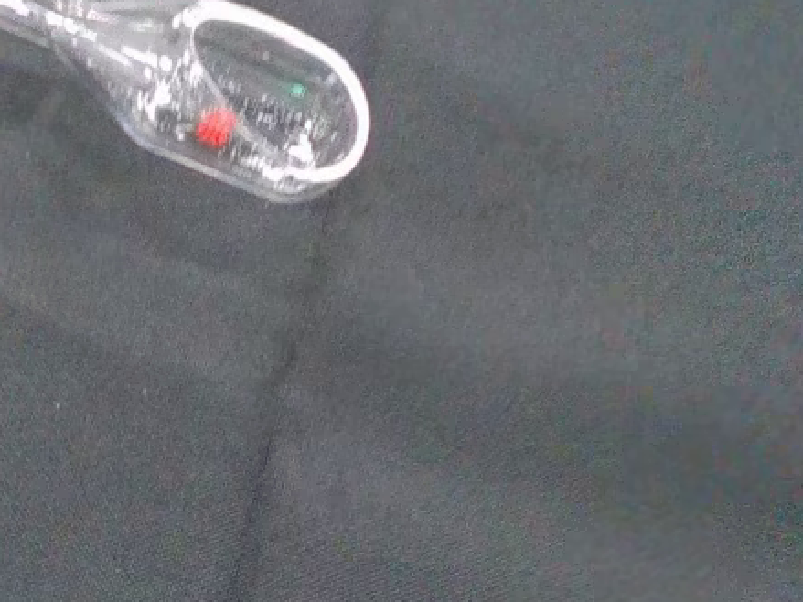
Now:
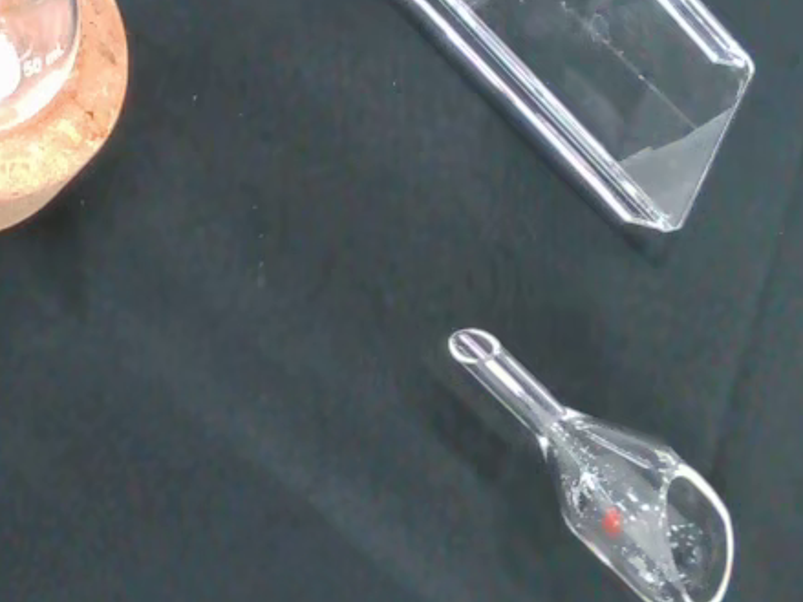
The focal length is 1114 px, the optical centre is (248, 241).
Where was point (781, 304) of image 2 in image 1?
out of view
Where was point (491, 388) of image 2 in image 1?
out of view
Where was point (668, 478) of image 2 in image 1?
[192, 23]
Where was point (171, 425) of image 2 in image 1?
out of view
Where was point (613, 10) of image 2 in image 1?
out of view
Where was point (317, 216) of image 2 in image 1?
out of view
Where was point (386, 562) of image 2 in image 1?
out of view
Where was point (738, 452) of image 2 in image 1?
[404, 25]
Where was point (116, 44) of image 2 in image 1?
out of view
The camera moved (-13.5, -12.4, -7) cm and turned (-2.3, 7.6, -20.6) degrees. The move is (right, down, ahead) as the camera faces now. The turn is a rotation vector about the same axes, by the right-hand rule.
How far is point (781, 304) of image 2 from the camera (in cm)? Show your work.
Match in image 1: out of view, so can't triangulate
Estimated depth ≈ 39.5 cm
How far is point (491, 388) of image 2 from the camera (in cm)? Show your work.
Match in image 1: out of view, so can't triangulate
Estimated depth ≈ 31.2 cm
